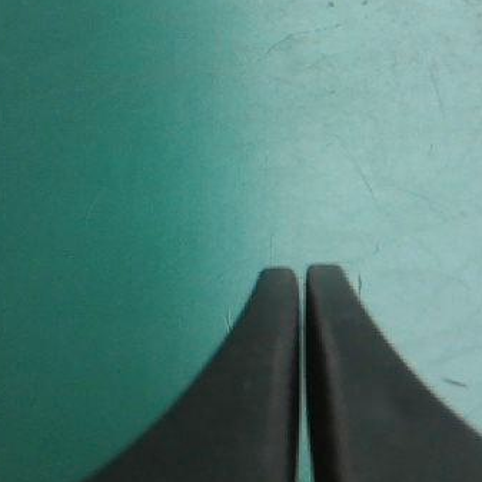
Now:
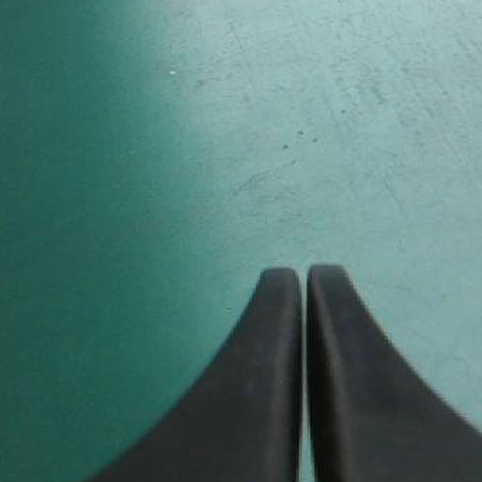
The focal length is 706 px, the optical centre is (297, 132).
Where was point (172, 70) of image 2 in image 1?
out of view
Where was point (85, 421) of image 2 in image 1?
[91, 272]
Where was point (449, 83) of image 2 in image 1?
out of view
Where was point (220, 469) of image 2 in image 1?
on the gripper
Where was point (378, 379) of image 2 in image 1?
on the gripper
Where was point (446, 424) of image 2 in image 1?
on the gripper
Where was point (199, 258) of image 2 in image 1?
[221, 121]
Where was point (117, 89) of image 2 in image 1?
out of view
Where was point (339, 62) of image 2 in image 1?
out of view
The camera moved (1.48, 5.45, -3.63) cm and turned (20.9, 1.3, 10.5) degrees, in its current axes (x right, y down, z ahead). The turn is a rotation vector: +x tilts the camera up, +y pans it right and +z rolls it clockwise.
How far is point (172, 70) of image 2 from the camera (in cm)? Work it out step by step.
Same point in image 1: out of view, so can't triangulate
Estimated depth ~ 43.7 cm
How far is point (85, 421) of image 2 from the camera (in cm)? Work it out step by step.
Same point in image 1: (91, 272)
Lens distortion: small
Corrected for the turn = (91, 272) rotated by (-20.9, -1.3, -10.5) degrees = (97, 623)
Shift in y = 623 - 421 = 202 px
Pixels from centre = 623 - 132 = 491 px
Depth = (focal length * move down - pixels from centre * move ahead) / shift = (706 * 5.45 - 491 * (-3.63)) / 202 = (3847.7 - (-1782.33)) / 202 = 5630.03 / 202 = 27.9 cm
